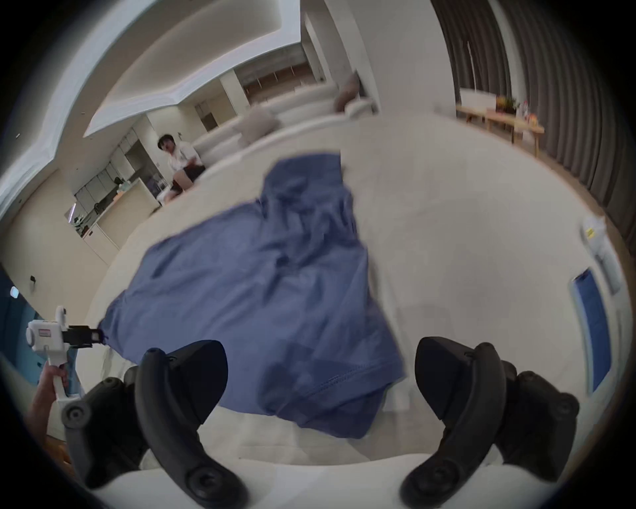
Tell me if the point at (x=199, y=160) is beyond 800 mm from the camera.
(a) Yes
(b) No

(a)

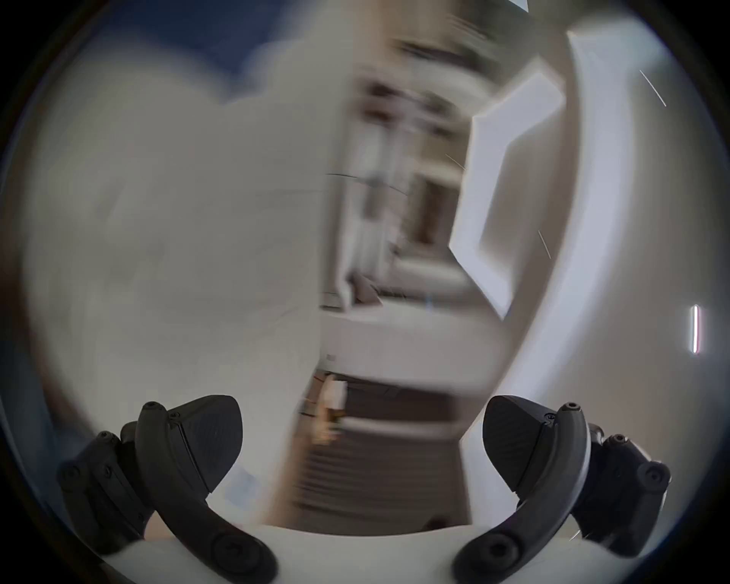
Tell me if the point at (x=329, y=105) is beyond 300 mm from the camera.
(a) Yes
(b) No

(a)

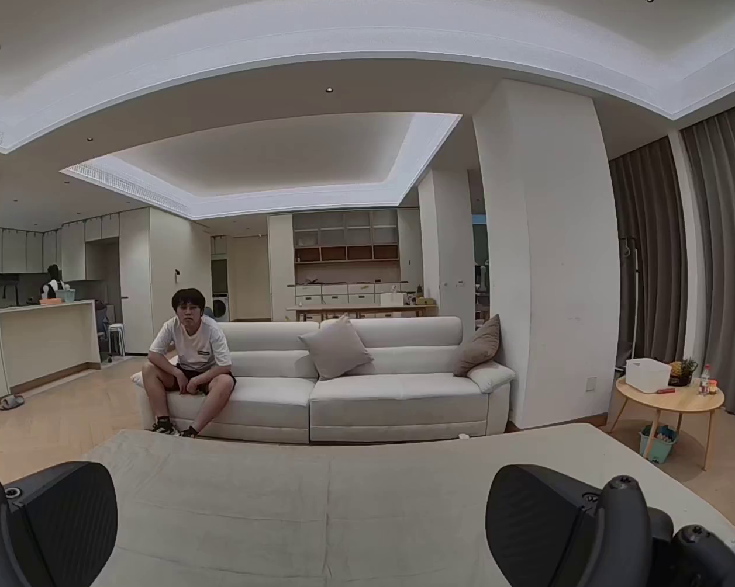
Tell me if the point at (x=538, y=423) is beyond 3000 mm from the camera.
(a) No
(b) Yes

(a)

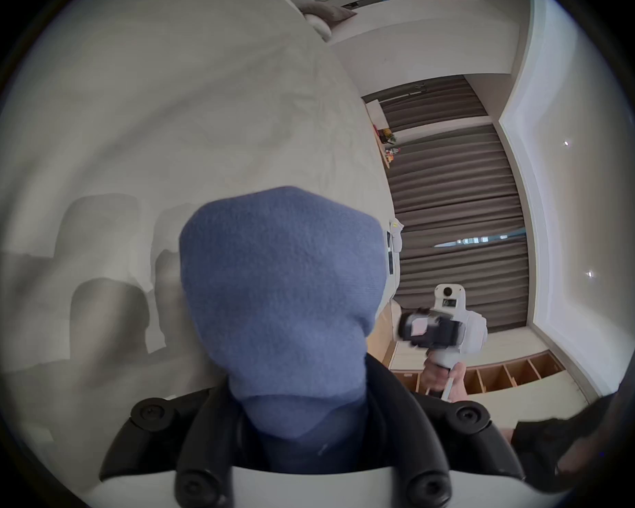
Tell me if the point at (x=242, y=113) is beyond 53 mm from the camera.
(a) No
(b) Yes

(b)

